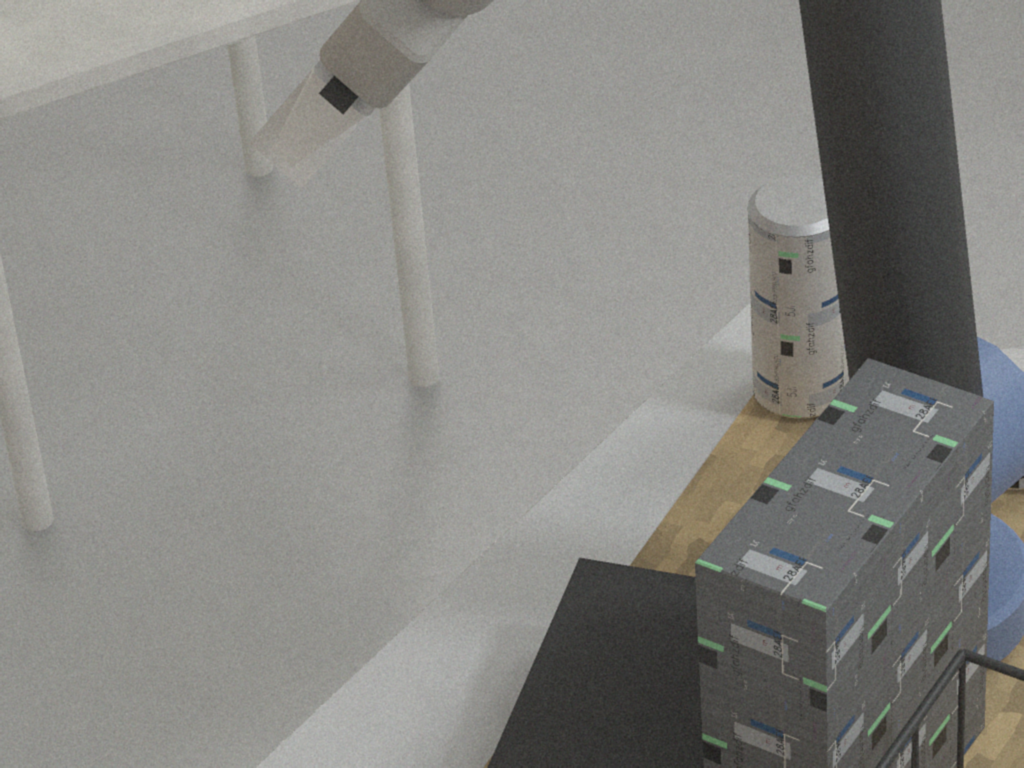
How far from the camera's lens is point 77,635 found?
2978mm

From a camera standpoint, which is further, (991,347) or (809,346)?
(809,346)

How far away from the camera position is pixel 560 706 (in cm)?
169.9

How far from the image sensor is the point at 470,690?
5.856ft

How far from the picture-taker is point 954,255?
5.393 ft

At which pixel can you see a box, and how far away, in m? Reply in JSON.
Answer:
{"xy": [853, 585], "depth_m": 1.521}

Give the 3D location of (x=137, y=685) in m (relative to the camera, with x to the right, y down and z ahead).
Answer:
(-0.313, 0.252, 2.926)

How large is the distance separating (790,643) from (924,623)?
11.0 cm

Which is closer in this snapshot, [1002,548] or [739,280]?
[1002,548]

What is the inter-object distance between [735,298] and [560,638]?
1.56 meters

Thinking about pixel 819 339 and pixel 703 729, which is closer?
pixel 703 729

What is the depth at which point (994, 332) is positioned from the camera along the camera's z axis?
3.21 m

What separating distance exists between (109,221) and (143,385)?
261 millimetres

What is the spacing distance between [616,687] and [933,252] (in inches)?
10.44

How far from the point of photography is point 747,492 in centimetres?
188.5

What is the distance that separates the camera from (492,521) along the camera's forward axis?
305.4cm

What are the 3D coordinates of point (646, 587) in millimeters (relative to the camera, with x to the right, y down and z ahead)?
(68, 102, 1759)

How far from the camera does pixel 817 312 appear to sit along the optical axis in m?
1.88
